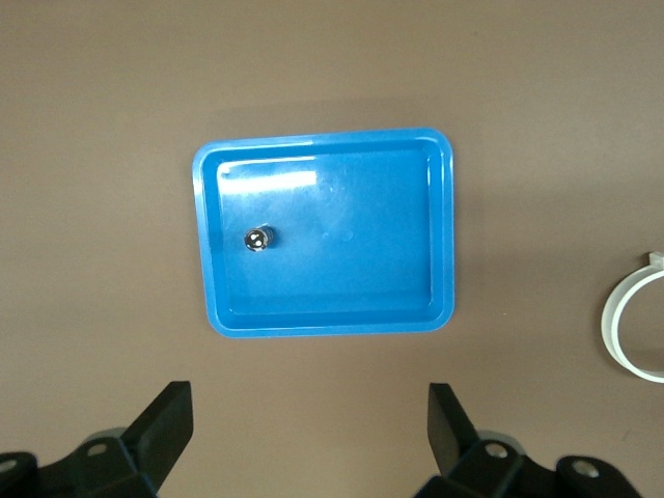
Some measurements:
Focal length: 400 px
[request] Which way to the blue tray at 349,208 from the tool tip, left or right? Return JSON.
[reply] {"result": "right"}
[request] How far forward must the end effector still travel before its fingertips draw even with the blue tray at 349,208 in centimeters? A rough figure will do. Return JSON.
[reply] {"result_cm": 39}
